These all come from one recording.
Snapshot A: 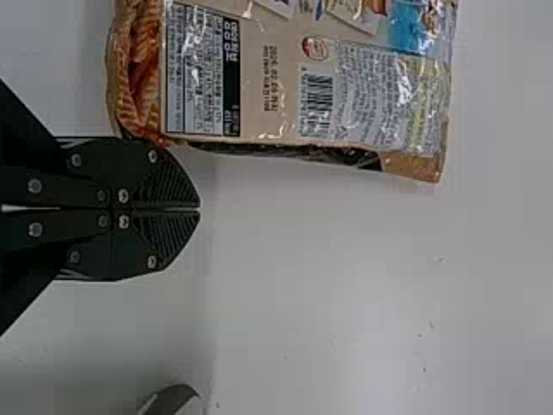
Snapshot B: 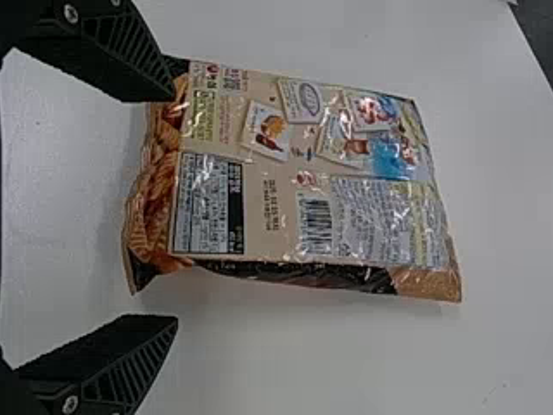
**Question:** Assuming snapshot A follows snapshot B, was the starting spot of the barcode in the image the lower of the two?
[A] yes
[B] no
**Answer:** A

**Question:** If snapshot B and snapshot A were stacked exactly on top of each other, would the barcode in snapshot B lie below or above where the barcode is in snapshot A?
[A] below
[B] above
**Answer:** A

